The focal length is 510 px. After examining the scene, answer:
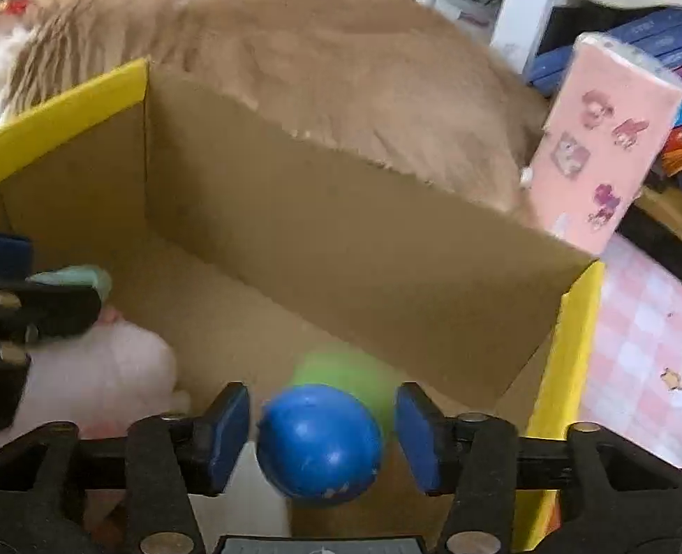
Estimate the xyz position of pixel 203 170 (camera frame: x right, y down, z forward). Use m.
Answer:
(-0.072, -0.056, 0.262)

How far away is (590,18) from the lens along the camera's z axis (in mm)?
435

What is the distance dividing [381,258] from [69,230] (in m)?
0.162

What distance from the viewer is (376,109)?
1.080ft

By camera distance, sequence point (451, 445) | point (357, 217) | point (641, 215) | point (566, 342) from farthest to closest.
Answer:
point (641, 215)
point (357, 217)
point (566, 342)
point (451, 445)

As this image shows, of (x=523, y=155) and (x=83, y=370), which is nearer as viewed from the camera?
(x=83, y=370)

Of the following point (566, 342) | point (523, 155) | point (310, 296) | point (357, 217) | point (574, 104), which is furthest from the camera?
point (523, 155)

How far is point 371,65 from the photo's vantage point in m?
0.343

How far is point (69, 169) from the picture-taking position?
0.226m

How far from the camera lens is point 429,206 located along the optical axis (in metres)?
0.213

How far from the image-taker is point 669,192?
0.441m

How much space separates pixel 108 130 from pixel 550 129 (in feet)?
0.959

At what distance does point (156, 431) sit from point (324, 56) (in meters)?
0.313

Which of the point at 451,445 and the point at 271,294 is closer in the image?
the point at 451,445

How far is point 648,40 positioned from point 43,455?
55.6 cm

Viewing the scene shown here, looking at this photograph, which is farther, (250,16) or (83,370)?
(250,16)

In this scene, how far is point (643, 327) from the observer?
35.3 centimetres

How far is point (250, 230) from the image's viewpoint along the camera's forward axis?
0.271 m

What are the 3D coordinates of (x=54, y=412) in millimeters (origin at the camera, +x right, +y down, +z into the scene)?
(-97, 46, 154)

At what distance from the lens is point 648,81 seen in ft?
0.907

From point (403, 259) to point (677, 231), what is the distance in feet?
1.100

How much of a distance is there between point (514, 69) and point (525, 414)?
36.9cm

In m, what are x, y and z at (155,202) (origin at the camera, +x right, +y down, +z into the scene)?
(-0.111, -0.044, 0.296)
